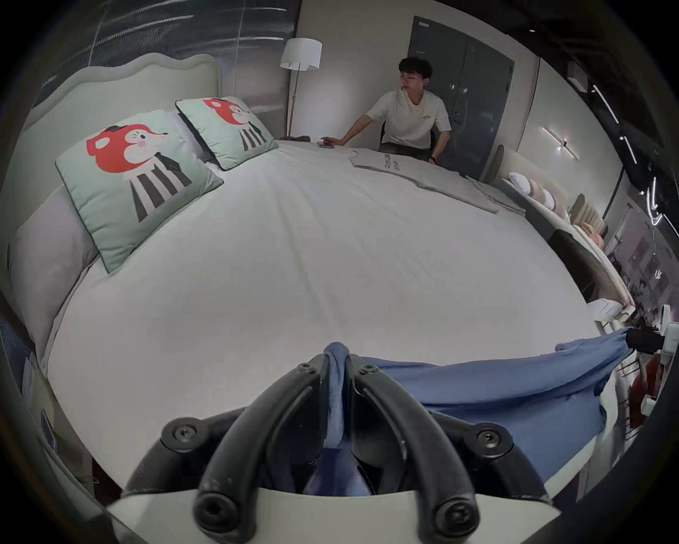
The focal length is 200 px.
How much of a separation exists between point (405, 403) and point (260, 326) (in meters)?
0.21

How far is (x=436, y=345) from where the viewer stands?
0.799 ft

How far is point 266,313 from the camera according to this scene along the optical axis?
0.817 ft

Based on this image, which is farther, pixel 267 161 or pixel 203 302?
pixel 267 161

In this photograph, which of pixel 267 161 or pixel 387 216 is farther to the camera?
pixel 267 161

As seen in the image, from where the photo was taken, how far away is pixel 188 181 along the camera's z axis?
388mm

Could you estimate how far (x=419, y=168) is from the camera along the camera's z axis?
853 mm

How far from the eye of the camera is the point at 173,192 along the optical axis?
1.150 feet

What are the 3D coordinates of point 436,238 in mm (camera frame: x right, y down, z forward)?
(225, -76, 429)

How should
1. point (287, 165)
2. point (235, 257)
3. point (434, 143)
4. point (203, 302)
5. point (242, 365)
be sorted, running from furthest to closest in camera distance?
point (434, 143) → point (287, 165) → point (235, 257) → point (203, 302) → point (242, 365)

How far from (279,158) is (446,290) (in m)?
0.79

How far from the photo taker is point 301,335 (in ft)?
0.77

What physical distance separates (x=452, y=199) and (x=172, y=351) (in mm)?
874

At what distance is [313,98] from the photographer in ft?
6.09

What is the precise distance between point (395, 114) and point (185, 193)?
1.33 metres

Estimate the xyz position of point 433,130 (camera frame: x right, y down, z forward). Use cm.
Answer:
(67.8, -102.4, 112.7)

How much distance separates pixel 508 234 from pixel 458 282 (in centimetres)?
47.2

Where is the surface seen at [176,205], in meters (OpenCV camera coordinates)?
(-0.404, -0.162, 0.372)

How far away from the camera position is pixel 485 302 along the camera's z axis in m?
0.31

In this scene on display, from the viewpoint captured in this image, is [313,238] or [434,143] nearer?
[313,238]

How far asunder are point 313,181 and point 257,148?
0.42 meters

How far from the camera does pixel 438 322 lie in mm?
270

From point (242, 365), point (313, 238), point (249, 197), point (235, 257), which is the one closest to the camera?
point (242, 365)
